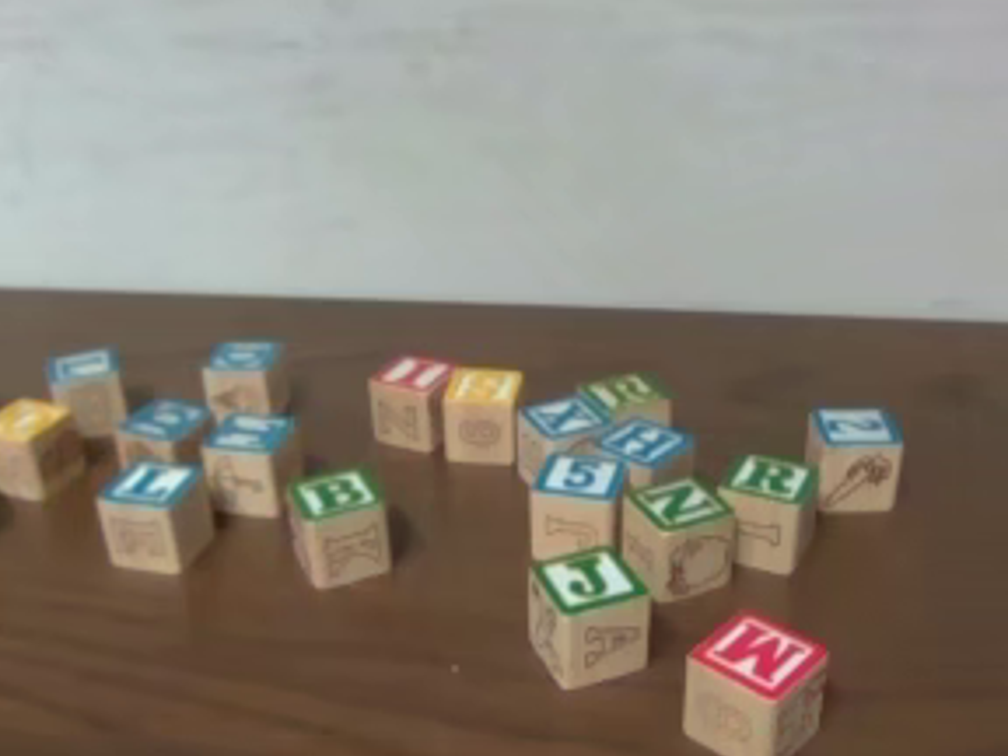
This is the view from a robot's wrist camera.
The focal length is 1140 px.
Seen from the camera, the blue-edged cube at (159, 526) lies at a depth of 41.2 cm.
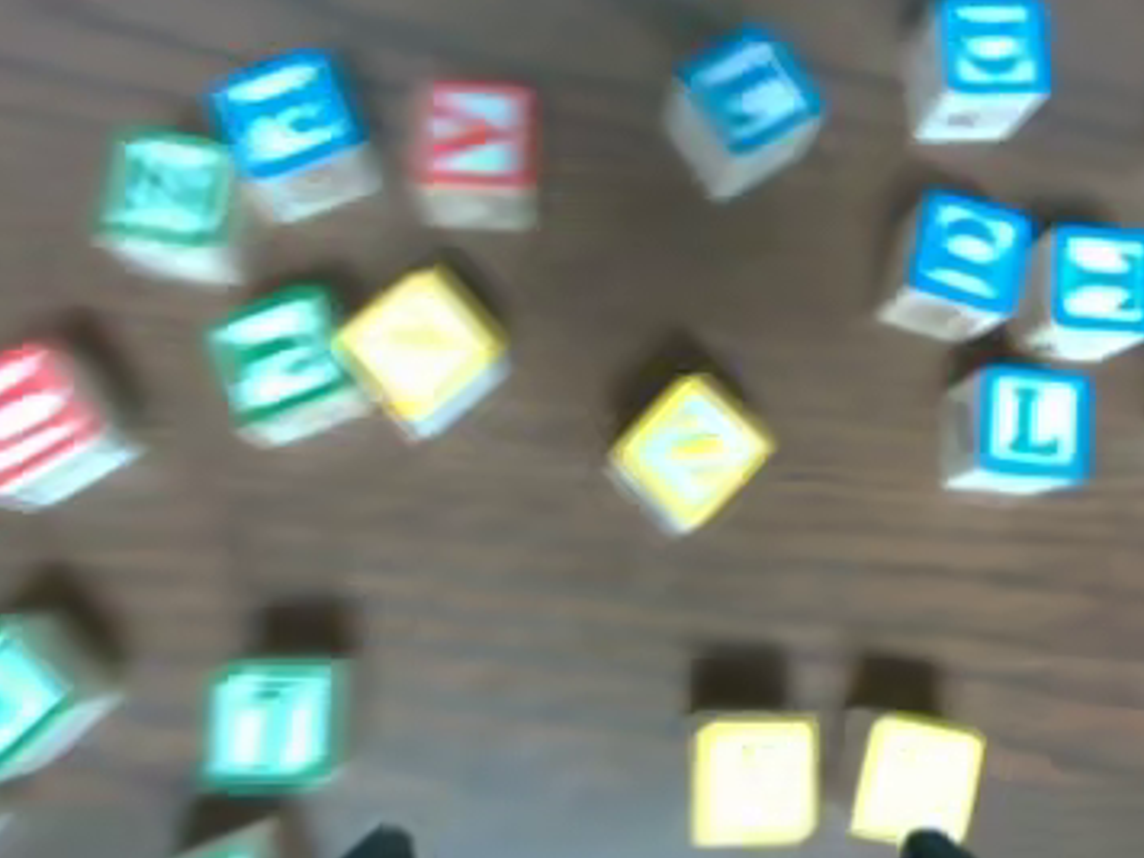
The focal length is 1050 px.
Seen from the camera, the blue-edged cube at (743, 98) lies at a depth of 28.8 cm.
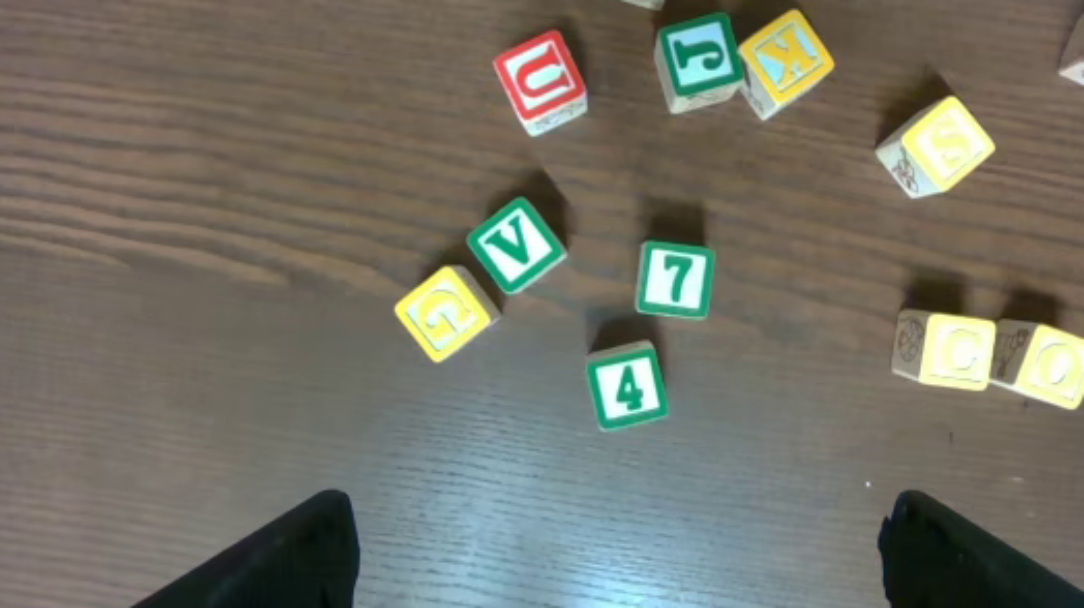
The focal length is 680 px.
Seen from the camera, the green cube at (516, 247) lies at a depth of 27.9 cm.
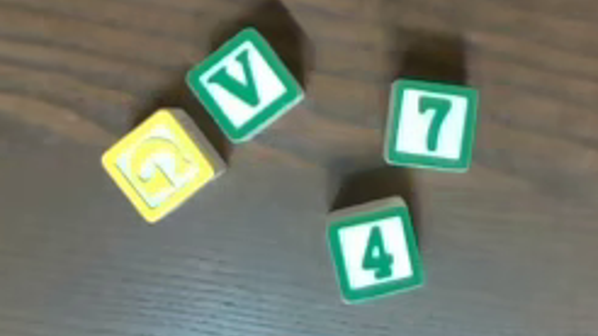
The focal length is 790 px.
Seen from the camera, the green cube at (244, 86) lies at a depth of 27.9 cm.
